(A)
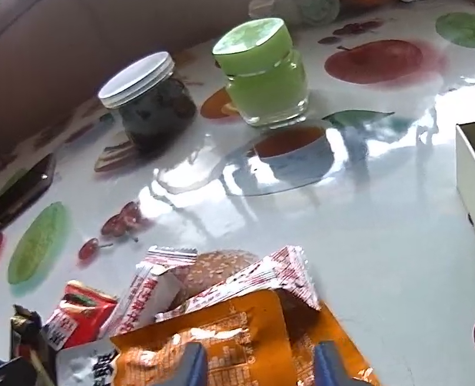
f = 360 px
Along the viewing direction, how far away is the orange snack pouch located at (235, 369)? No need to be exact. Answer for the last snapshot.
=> approx. 12 cm
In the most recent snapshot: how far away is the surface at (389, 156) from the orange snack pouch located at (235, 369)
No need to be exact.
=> approx. 14 cm
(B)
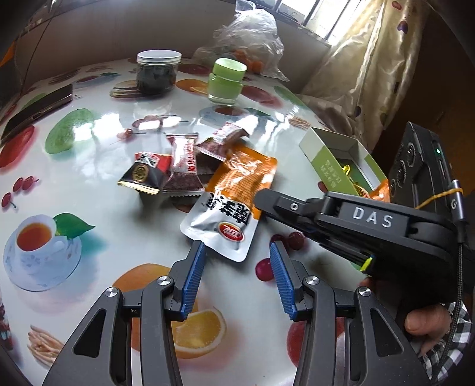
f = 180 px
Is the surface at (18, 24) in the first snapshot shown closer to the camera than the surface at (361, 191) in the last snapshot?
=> no
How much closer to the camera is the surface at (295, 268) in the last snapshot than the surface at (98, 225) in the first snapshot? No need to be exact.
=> 17 cm
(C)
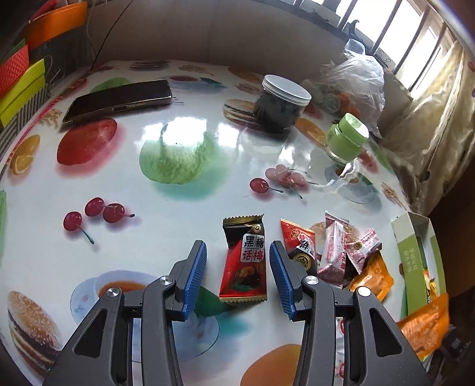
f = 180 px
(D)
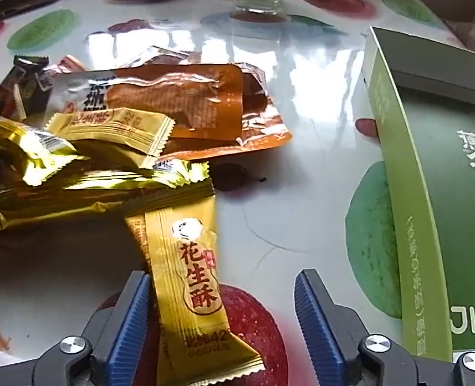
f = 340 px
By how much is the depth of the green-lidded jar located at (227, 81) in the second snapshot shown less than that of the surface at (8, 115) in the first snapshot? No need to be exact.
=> 33 cm
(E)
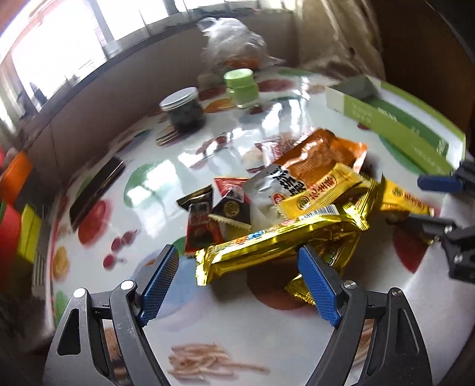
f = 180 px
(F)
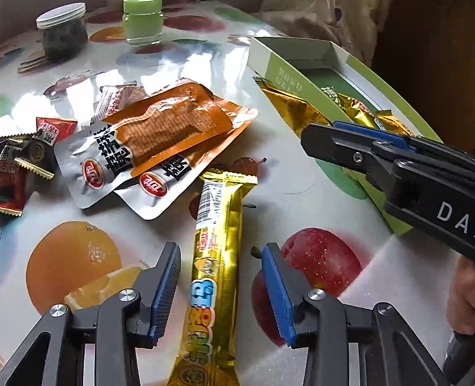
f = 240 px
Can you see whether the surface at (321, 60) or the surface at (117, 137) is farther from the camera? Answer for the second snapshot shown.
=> the surface at (321, 60)
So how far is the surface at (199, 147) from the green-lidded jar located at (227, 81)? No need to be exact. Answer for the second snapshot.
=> approx. 14 cm
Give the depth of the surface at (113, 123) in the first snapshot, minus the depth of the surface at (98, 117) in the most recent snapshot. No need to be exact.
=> 26 cm
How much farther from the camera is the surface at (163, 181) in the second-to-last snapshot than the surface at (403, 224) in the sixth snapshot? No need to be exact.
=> 8 cm
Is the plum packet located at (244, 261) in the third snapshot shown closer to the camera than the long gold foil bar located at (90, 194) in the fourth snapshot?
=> yes
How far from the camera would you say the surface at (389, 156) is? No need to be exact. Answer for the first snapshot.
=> approx. 19 cm
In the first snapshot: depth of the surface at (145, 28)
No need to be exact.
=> approx. 50 cm
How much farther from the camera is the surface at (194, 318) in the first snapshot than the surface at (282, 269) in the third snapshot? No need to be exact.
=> 5 cm
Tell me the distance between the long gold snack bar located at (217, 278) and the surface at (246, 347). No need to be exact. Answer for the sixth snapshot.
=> approx. 5 cm
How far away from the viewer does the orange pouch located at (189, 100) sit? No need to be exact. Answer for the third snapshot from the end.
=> approx. 18 cm
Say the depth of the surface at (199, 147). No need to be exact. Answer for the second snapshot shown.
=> approx. 17 cm
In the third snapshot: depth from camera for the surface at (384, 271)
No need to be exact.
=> approx. 15 cm
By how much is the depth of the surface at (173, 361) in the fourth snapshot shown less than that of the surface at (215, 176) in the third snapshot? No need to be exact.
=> 6 cm
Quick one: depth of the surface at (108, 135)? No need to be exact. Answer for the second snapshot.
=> approx. 16 cm
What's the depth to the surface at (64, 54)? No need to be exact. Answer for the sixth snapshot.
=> approx. 21 cm
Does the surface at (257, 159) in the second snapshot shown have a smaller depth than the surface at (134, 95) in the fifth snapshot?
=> yes
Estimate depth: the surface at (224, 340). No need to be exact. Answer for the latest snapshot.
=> approx. 9 cm
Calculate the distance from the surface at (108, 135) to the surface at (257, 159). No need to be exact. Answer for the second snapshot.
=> approx. 17 cm
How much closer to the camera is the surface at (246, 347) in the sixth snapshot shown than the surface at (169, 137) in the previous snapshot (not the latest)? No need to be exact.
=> 20 cm
